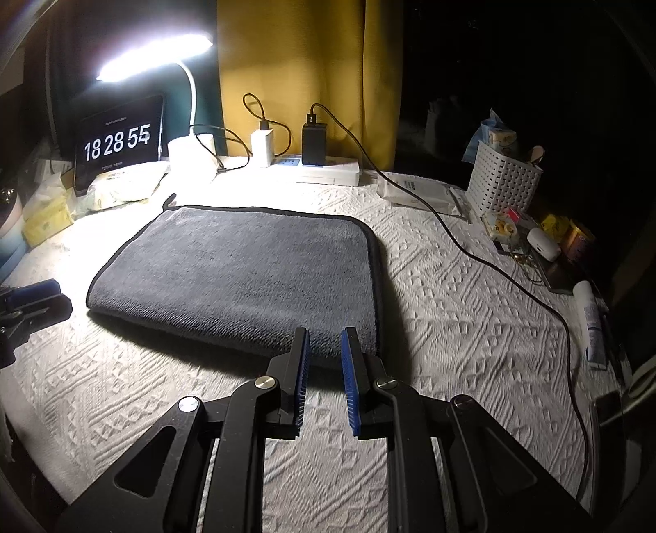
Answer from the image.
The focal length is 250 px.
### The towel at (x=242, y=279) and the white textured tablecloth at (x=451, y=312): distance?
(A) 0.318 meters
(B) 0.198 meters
B

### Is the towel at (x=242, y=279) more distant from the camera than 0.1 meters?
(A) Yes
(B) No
A

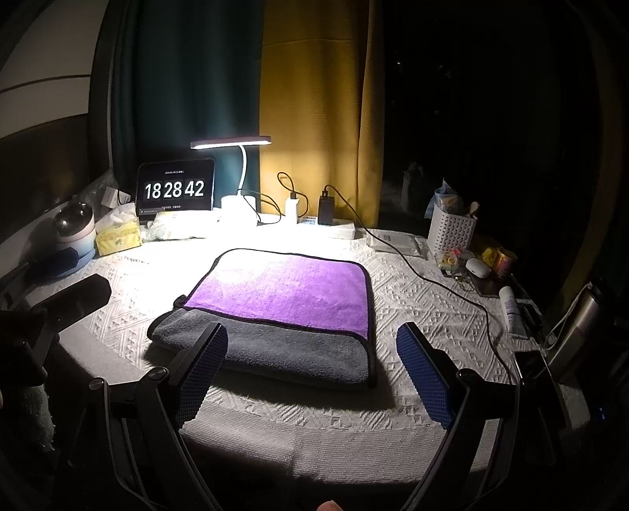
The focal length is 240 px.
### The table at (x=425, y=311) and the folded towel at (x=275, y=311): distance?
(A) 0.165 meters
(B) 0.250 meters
B

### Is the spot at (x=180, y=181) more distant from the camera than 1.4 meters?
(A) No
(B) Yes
A

